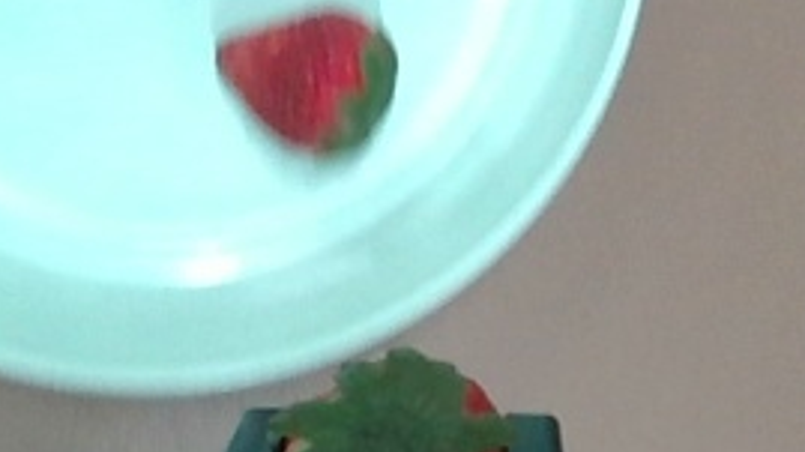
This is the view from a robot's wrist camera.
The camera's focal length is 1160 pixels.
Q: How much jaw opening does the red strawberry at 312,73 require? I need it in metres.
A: 0.032 m
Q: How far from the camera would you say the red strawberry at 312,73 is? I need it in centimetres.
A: 24.1 cm
